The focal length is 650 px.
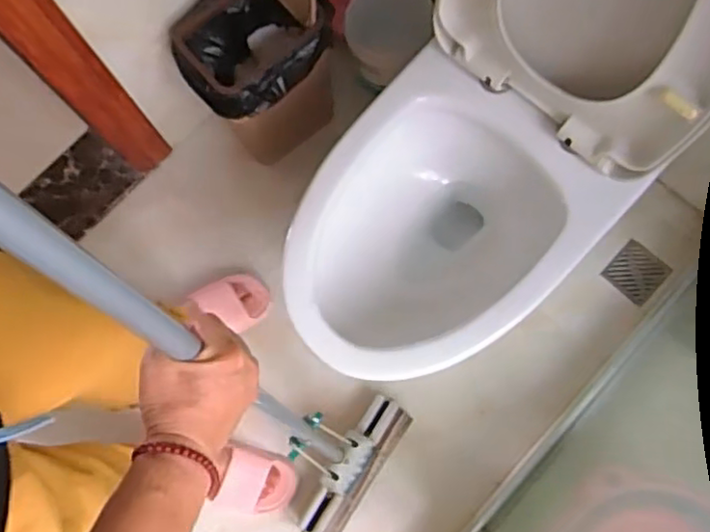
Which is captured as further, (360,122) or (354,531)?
(354,531)

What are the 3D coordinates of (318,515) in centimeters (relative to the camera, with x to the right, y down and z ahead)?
(-6.2, 43.1, 112.8)

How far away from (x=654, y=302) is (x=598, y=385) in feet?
0.649

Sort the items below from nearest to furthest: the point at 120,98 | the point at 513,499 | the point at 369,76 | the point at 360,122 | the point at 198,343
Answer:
the point at 198,343 < the point at 360,122 < the point at 513,499 < the point at 120,98 < the point at 369,76

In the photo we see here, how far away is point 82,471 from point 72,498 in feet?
0.122

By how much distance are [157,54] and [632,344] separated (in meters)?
1.004

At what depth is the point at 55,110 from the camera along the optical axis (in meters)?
1.263

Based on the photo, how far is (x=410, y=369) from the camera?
843 mm

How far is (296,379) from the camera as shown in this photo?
118.8 centimetres

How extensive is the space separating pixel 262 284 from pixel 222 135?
0.330 m

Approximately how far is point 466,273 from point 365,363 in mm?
278

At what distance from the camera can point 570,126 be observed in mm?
864

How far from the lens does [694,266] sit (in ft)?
4.044

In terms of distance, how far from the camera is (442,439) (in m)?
1.227

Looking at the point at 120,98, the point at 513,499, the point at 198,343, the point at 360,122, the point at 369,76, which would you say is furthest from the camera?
the point at 369,76

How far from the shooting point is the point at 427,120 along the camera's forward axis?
3.277ft

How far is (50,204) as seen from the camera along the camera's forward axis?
134.9 cm

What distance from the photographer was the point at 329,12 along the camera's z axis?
1061mm

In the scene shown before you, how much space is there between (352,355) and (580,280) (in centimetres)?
58.3

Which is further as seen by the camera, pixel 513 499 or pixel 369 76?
pixel 369 76

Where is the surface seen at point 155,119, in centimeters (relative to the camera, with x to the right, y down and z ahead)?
(-38.2, -28.2, 125.4)

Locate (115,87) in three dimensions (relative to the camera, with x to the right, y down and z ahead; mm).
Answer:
(-405, -302, 1102)

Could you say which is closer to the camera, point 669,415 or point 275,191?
point 669,415
